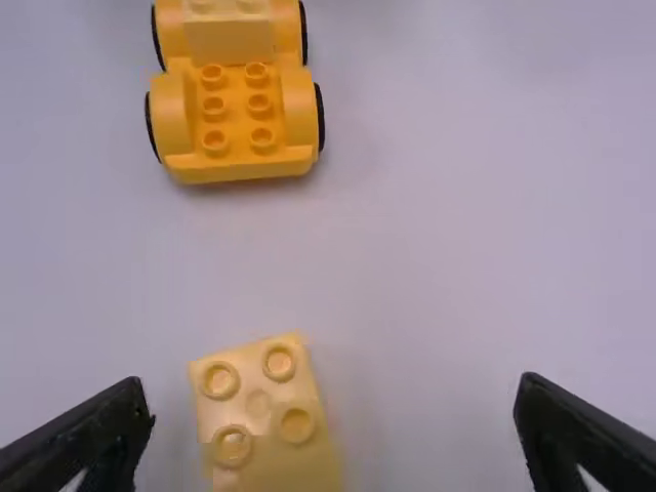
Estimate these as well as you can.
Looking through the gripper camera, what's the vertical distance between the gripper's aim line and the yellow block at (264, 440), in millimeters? down 17
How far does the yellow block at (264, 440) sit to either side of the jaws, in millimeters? left 17
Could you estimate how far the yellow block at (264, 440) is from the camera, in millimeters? 104
